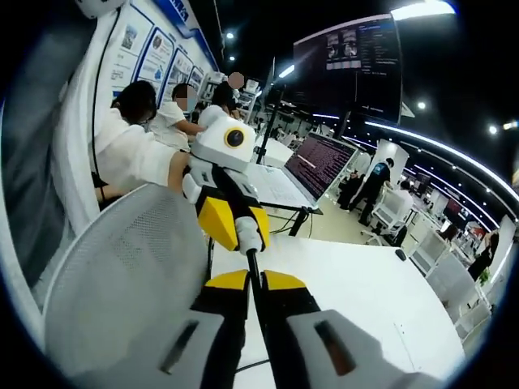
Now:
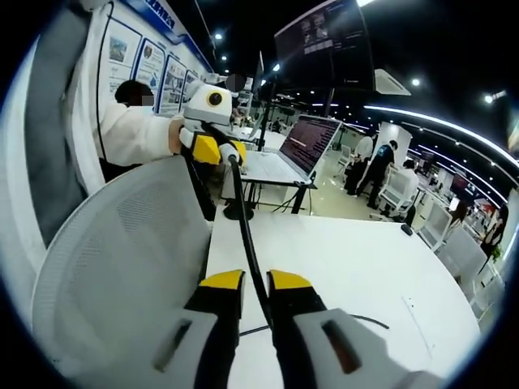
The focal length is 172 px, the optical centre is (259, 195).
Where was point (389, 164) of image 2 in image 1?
[385, 183]
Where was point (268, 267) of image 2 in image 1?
hidden
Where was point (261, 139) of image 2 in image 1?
[262, 148]
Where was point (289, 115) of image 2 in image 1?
[288, 122]
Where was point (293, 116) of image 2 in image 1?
[292, 123]
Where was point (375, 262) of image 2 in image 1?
[370, 289]
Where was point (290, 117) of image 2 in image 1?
[289, 124]
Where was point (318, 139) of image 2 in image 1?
[329, 163]
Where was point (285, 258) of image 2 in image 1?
hidden
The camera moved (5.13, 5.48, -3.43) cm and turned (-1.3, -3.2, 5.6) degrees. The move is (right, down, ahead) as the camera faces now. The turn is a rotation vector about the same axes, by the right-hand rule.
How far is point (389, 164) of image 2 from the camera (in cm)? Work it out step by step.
In image 1: (385, 183)
Lens distortion: too large to triangulate
Estimated depth ≈ 253.4 cm
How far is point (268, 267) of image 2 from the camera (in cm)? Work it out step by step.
In image 1: hidden, so can't triangulate
Estimated depth ≈ 40.7 cm
